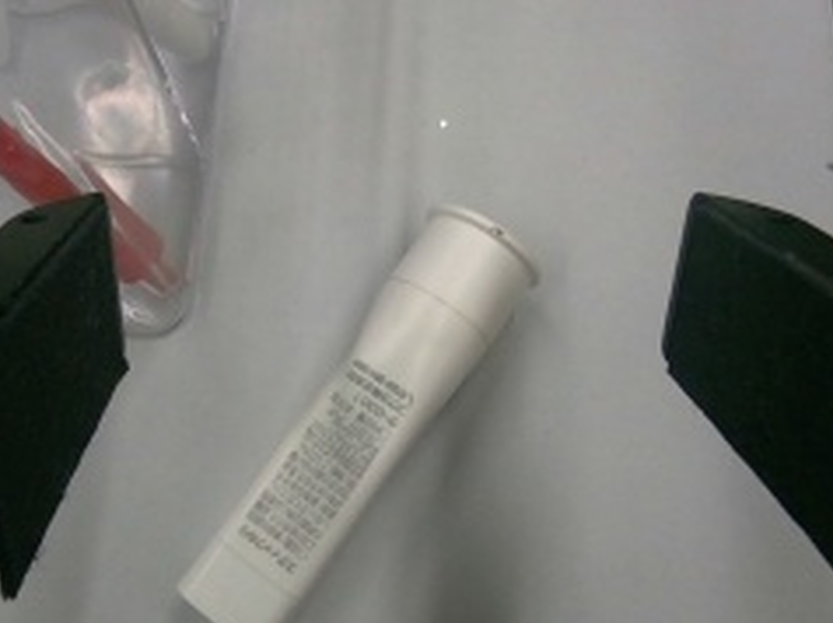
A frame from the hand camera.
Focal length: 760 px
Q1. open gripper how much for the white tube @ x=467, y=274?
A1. ~1.8 cm.

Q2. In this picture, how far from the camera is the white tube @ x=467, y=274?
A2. ~14.5 cm.

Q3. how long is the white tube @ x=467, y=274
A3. ~8.8 cm.

